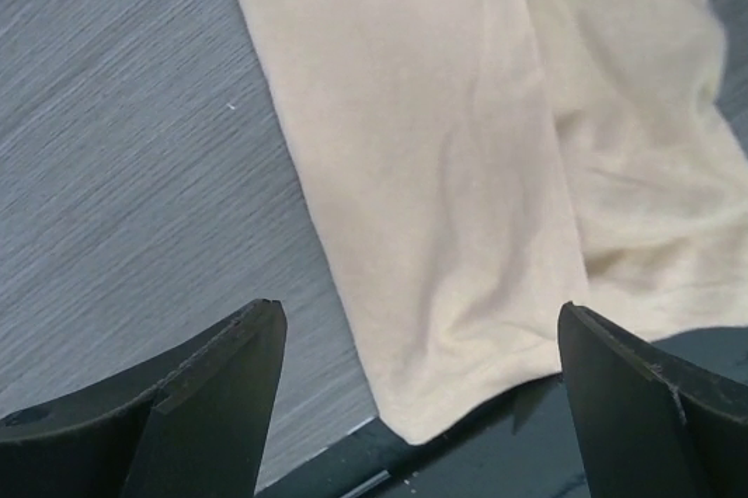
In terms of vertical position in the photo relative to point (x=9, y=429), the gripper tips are further up.
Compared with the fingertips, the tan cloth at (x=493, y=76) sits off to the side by 1.3 inches right.
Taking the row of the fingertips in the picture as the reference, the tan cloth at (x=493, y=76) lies above it.
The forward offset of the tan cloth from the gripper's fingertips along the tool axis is 5.9 inches.
